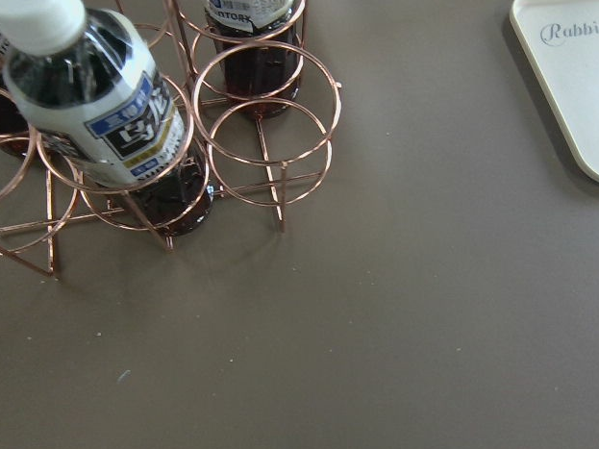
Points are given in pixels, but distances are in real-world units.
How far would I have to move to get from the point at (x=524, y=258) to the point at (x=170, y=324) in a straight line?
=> 28.1 centimeters
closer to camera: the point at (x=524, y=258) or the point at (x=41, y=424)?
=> the point at (x=41, y=424)
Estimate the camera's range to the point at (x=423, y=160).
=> 38.7 centimeters
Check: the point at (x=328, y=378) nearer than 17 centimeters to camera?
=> no
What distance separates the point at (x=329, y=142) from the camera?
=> 35.2 centimeters
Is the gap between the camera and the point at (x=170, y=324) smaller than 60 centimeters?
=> yes
